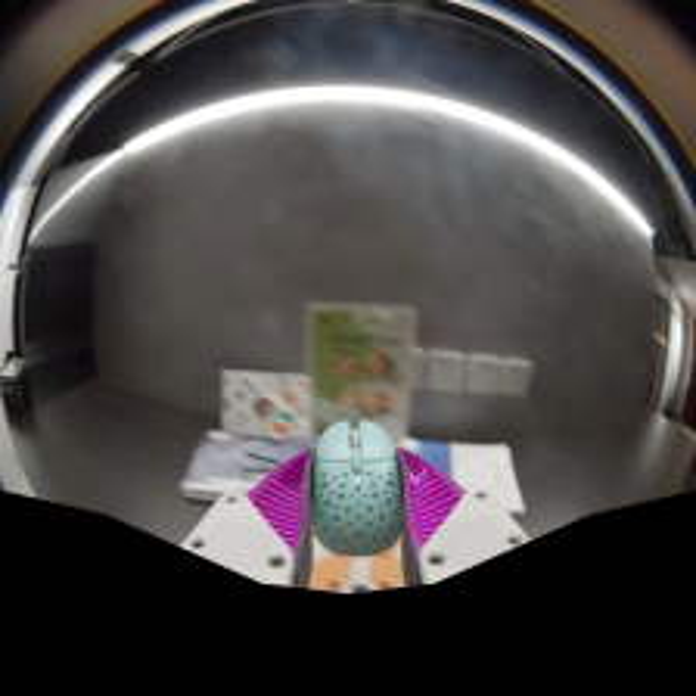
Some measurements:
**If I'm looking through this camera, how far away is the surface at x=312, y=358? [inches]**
Close to 22.0 in.

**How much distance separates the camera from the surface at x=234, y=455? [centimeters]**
Somewhere near 49.5 cm.

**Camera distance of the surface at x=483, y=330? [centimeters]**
I'd say 60.1 cm.

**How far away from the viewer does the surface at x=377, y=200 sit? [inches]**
22.6 in, roughly.

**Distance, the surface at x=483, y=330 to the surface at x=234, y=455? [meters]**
~0.627 m

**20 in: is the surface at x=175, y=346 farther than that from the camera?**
yep

